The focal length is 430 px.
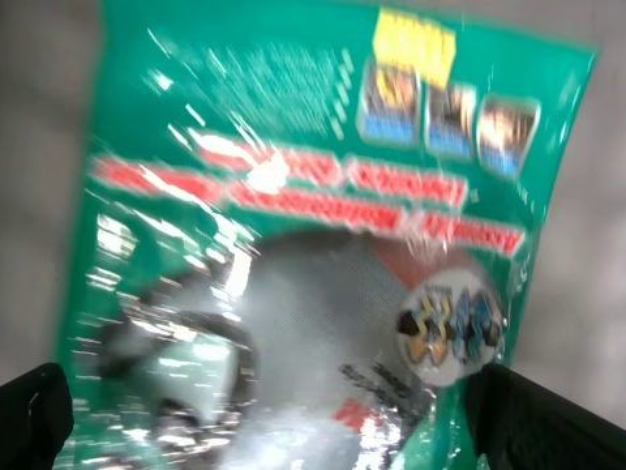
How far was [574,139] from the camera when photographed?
0.134 meters

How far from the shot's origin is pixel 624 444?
2.53 inches

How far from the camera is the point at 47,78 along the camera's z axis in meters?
0.113

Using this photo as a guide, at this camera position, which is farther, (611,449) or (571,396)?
(571,396)

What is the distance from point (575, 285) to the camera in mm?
134

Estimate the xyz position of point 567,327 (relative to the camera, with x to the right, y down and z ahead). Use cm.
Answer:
(7.6, 2.8, 13.3)

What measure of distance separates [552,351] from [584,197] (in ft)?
0.155

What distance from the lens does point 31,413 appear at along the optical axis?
7.6cm

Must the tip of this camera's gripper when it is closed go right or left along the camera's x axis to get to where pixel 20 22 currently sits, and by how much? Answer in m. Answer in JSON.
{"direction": "left", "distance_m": 0.073}

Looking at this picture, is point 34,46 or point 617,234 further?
point 617,234

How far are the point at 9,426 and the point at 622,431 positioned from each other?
0.101 metres

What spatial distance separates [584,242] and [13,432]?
153 mm

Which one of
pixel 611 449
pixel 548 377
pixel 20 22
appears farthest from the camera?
pixel 548 377

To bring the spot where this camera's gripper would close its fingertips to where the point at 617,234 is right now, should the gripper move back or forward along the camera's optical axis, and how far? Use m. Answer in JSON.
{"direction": "forward", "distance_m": 0.040}

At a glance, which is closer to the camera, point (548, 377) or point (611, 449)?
point (611, 449)

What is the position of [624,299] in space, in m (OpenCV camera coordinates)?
(0.093, 0.019, 0.135)

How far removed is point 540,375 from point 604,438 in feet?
0.234

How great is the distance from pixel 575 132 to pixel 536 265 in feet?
0.137

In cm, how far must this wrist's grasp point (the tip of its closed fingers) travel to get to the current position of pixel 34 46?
11.3

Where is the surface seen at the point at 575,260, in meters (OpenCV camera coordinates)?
(0.078, 0.008, 0.134)

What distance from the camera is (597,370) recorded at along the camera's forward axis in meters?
0.134

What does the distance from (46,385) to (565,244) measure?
0.143 m

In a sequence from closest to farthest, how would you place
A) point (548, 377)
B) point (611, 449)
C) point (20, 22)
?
point (611, 449)
point (20, 22)
point (548, 377)

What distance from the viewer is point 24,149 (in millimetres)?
112

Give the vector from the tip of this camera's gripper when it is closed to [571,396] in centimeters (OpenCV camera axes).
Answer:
(8.7, 1.4, 3.8)

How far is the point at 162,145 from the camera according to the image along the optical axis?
113 mm

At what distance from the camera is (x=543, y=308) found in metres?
0.133
